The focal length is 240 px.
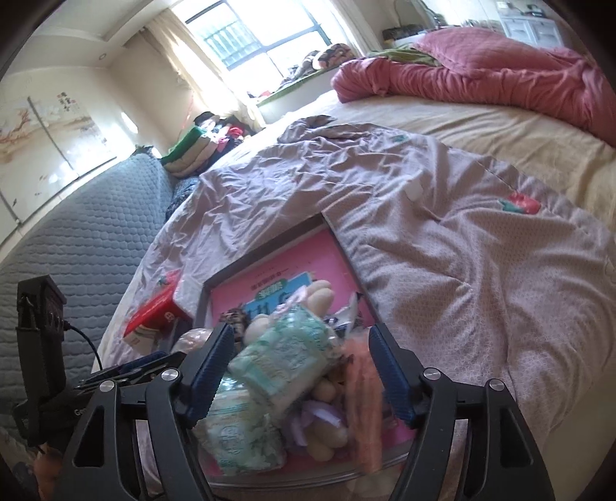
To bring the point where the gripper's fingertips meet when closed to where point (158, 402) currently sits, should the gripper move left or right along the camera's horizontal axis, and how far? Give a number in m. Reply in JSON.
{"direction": "left", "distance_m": 0.047}

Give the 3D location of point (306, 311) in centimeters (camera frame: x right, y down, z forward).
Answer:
(0.2, 3.6, 17.7)

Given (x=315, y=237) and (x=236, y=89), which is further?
(x=236, y=89)

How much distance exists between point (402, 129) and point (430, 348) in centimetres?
50.6

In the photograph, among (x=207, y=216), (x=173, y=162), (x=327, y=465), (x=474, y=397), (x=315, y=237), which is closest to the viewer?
(x=474, y=397)

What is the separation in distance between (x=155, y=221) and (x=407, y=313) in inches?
57.46

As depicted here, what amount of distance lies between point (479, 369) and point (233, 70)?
12.533ft

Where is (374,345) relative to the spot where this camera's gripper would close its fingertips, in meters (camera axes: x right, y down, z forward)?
(0.032, 0.002, -0.024)

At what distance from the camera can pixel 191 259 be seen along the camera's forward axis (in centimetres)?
56.8

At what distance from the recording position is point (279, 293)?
0.30 metres

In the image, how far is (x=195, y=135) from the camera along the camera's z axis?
157.6 centimetres

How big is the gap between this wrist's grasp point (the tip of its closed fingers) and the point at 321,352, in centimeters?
3.4

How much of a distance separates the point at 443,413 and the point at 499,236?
0.20 metres

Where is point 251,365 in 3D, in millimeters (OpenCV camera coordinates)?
(-36, 70, 150)

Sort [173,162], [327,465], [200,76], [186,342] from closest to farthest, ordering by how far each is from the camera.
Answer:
[327,465] → [186,342] → [173,162] → [200,76]

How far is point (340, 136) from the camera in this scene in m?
0.58

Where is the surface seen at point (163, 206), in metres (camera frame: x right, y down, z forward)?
(-0.939, -0.385, 1.363)

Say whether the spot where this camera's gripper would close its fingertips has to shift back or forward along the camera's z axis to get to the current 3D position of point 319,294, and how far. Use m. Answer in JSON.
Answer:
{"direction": "forward", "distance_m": 0.067}

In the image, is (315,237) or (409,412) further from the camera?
(315,237)

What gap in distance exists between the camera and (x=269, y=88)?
270.7 cm

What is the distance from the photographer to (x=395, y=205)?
10.04 inches

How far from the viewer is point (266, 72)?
8.387 feet

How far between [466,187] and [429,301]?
0.558ft

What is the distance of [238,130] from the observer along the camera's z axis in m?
2.03

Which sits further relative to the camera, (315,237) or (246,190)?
(246,190)

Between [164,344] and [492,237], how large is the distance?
400mm

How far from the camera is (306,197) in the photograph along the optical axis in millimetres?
413
